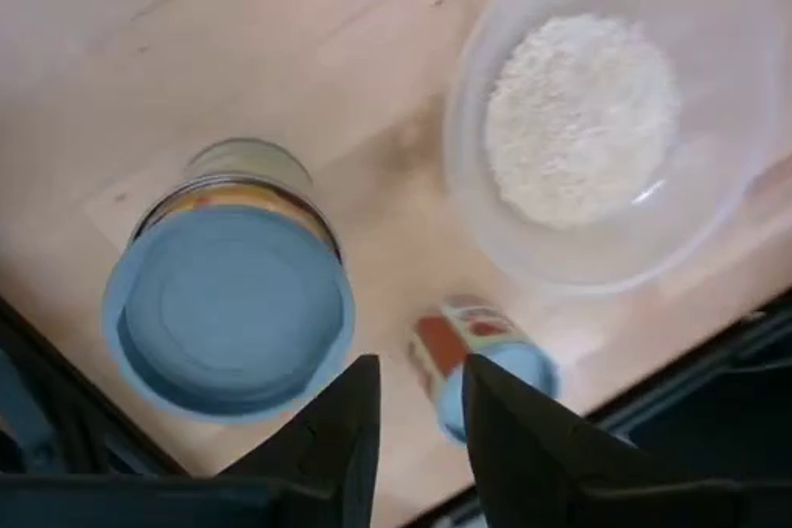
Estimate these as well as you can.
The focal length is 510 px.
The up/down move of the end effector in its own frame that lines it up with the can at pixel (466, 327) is 5 centimeters down.
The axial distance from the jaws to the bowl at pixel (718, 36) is 18 centimeters.
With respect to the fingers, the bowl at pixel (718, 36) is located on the right.
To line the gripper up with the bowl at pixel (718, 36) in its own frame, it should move 16 centimeters right and 9 centimeters up.
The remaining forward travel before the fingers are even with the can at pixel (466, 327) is 13 centimeters.
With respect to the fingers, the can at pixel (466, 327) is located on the right.
